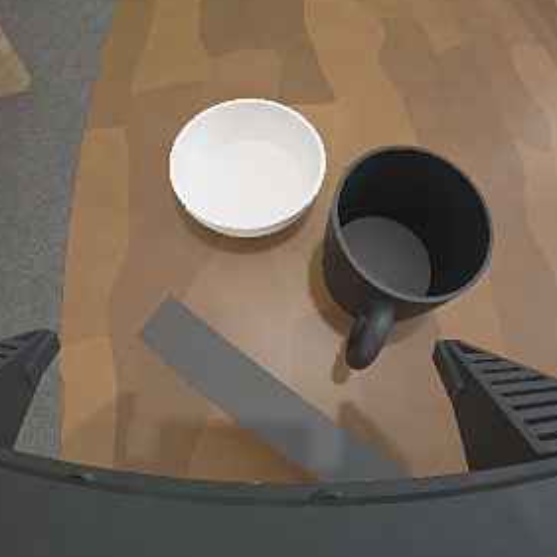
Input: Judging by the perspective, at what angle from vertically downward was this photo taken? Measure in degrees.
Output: 17°.
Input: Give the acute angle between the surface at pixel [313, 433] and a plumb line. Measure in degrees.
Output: 90°.
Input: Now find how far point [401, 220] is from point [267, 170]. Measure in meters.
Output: 0.09 m.
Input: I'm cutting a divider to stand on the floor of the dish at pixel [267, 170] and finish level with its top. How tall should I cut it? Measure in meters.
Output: 0.03 m.
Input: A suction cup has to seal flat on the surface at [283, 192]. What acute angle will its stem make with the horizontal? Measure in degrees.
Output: 90°.
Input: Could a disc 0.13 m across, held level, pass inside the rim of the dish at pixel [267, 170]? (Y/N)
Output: N.
